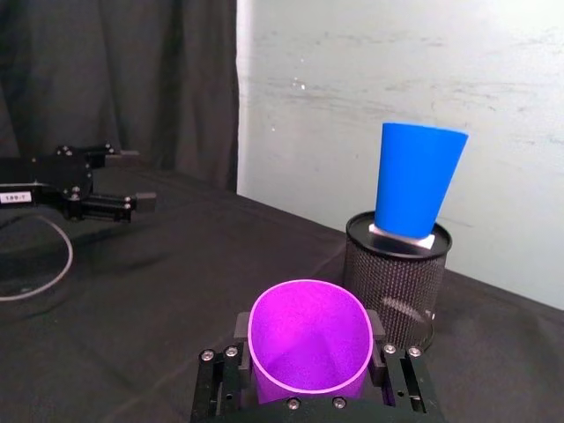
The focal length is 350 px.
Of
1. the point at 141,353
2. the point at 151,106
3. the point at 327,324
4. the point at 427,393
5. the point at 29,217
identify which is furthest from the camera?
the point at 151,106

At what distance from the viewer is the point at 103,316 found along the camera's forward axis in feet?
1.028

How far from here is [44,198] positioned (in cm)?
30.5

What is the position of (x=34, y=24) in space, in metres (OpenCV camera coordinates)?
(-0.444, -0.338, 0.620)

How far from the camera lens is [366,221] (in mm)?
307

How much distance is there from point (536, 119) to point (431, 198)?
0.467 m

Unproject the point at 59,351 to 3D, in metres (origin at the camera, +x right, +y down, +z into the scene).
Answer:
(-0.176, 0.111, 0.273)

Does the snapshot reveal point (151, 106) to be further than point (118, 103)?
Yes

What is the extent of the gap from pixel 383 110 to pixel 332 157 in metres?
0.163

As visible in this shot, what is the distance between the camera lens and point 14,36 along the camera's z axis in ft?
1.989

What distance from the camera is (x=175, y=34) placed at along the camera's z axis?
31.25 inches

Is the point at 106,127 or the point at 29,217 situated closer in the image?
the point at 29,217

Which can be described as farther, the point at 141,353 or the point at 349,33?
the point at 349,33

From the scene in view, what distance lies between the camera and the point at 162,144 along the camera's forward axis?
0.870 meters

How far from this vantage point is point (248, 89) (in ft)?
3.077

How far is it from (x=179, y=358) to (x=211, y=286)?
101 mm

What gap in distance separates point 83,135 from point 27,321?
0.545 metres

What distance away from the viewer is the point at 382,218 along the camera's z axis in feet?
0.898

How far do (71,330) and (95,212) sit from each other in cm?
10.3

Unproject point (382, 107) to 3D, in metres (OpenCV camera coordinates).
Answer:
(0.212, -0.220, 0.724)

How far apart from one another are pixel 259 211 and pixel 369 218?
28.5 centimetres

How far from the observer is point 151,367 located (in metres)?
0.265

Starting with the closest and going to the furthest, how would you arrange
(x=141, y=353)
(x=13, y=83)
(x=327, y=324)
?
(x=327, y=324)
(x=141, y=353)
(x=13, y=83)
